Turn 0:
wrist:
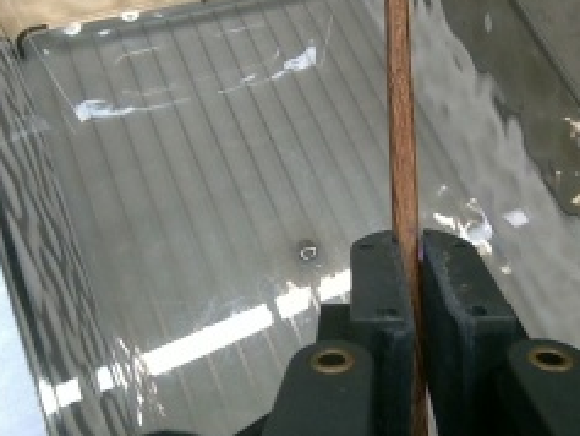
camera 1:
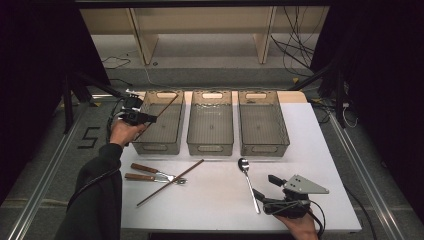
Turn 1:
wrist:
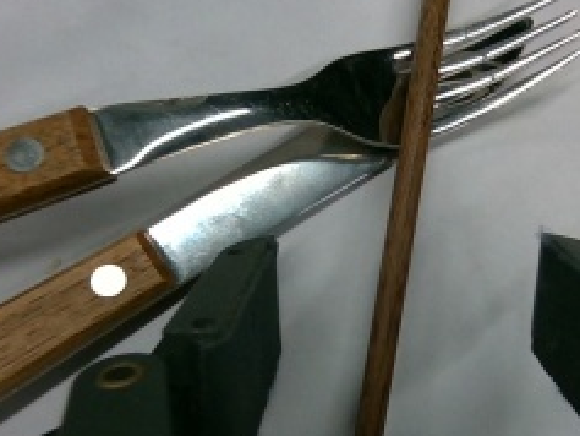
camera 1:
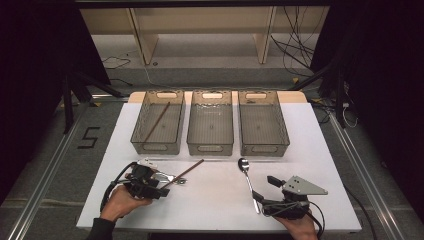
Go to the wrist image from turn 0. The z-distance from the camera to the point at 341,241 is 20.4cm.
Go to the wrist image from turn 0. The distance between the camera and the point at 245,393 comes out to 17.9cm.
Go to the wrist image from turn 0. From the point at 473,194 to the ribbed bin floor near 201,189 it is 10.8cm.
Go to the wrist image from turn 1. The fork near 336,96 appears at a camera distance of 11.1cm.
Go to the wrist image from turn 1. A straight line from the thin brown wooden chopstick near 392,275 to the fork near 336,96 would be 3.9cm long.
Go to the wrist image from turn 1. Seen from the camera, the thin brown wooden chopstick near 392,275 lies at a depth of 11.1cm.
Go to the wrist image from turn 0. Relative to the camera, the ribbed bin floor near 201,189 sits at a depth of 20.9cm.
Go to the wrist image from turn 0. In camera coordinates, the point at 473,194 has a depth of 21.2cm.
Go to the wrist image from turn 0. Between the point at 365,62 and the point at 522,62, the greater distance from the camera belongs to the point at 365,62.
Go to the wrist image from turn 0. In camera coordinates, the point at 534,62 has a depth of 16.0cm.
